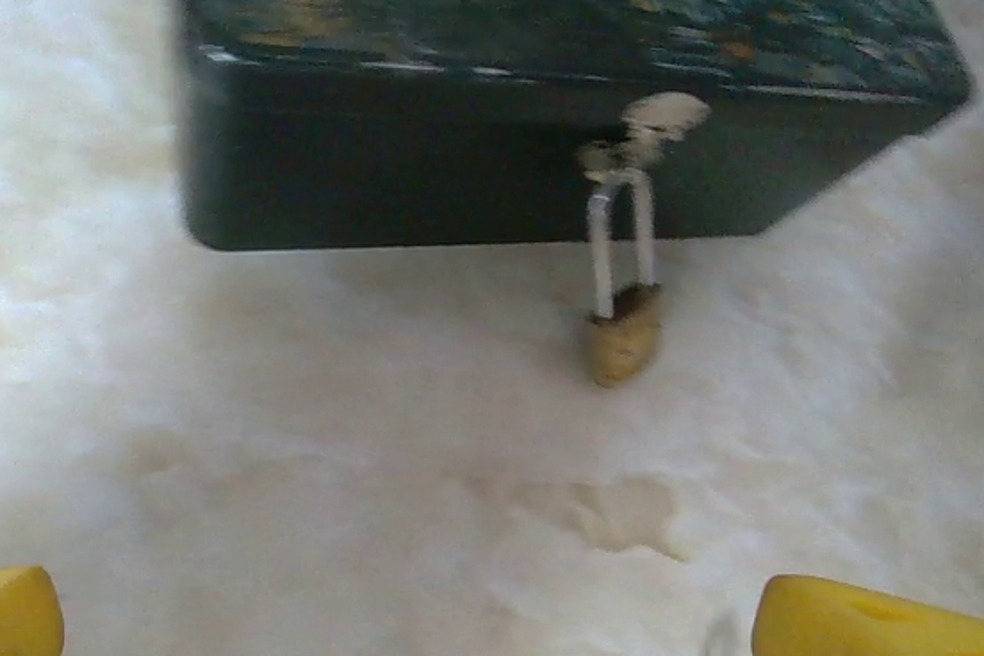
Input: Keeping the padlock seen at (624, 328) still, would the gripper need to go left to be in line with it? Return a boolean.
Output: False
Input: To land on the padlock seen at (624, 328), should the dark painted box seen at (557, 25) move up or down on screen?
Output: Down
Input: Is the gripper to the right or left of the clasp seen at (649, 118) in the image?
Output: Left
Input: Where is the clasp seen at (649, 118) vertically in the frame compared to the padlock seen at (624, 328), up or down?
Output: Up
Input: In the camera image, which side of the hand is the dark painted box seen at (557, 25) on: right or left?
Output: Right
